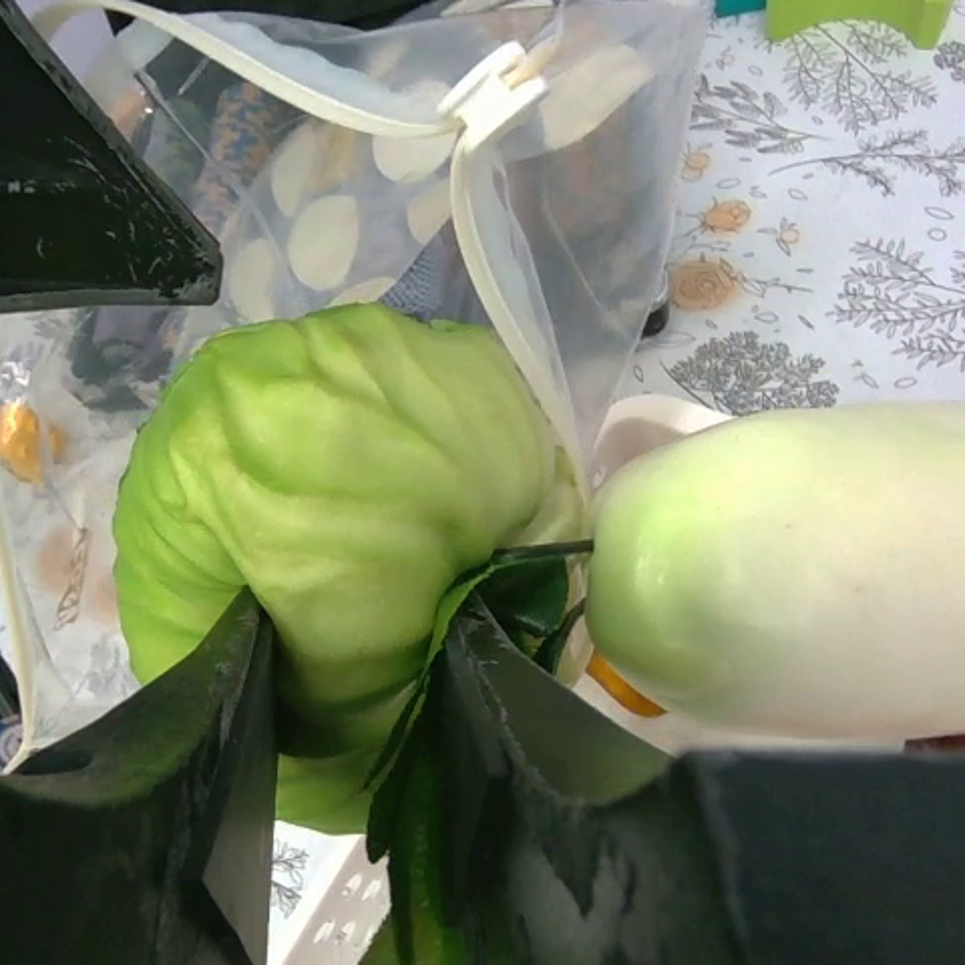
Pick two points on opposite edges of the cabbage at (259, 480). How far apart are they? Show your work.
Actual size ≈ 5.4 cm
Edges: (159, 405), (435, 612)
Size in pixels = sqrt((435 - 159)^2 + (612 - 405)^2) = 345 px
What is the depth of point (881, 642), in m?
0.123
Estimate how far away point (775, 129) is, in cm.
40.7
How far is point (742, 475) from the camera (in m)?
0.129
